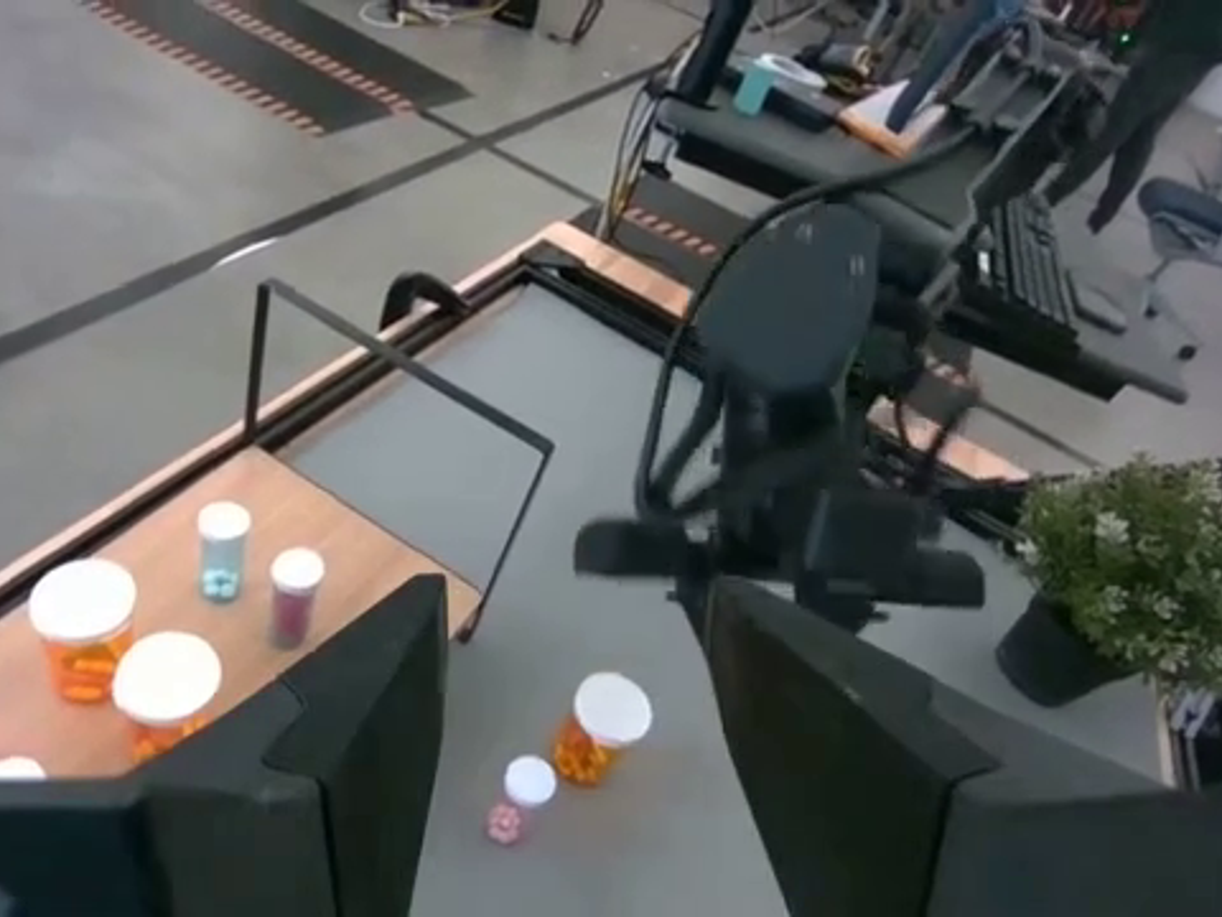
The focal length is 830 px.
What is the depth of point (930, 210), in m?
0.343
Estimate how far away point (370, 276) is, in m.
2.074
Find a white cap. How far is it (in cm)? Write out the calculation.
Position in the image: (82, 597)
Edges: (29, 601), (133, 601)
Apparent size = 133 - 29 = 104 px
Physical size ≈ 4.4 cm
Distance from the camera = focal length * physical size / apparent size = 830 * 4.4 / 104 = 35.1 cm
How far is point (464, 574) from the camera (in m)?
0.574
